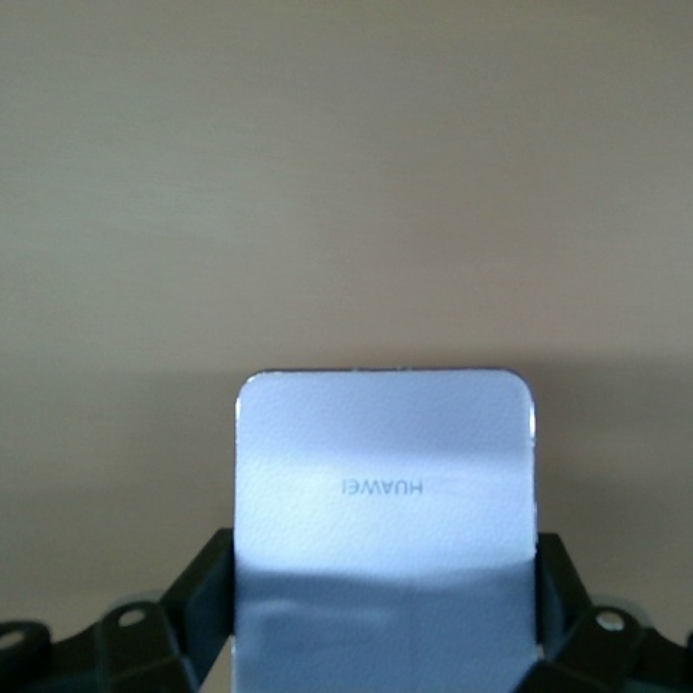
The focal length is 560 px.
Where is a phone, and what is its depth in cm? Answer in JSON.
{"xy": [387, 506], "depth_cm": 13.7}
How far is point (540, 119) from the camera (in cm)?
22.6
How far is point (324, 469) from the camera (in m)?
0.14
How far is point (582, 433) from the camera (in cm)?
23.9
